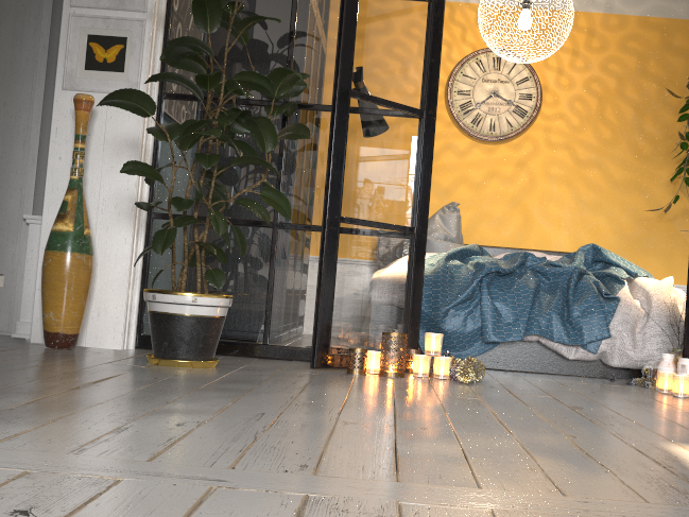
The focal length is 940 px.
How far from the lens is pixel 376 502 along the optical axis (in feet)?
5.19

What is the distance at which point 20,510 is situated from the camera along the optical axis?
1.37 meters

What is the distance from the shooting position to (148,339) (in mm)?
4491

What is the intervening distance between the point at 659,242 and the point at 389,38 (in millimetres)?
3636

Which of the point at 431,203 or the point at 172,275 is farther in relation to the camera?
the point at 431,203

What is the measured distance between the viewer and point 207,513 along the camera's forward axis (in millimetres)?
1429

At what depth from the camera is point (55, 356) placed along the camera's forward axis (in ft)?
12.4

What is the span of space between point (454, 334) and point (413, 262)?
24.1 inches

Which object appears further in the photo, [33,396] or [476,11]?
[476,11]

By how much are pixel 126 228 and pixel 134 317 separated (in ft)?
1.40

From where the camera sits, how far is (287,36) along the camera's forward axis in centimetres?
453

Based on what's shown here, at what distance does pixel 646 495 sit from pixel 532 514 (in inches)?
14.5

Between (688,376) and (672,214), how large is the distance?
3.23m

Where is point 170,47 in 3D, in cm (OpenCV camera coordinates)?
(-75, -91, 408)

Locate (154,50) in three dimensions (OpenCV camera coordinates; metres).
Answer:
(-0.90, -0.98, 4.47)

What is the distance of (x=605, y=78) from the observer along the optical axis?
23.3ft

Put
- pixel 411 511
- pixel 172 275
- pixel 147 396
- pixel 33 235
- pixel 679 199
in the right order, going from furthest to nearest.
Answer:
1. pixel 679 199
2. pixel 33 235
3. pixel 172 275
4. pixel 147 396
5. pixel 411 511

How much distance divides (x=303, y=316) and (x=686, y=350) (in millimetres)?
1816

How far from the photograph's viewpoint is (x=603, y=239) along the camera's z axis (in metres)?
7.05

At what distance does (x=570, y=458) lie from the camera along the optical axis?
2.20 meters

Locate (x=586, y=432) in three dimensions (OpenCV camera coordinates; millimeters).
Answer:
(697, 501, 2686)

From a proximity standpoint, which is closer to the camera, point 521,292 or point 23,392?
point 23,392

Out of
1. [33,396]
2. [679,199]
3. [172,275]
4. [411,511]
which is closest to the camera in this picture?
[411,511]
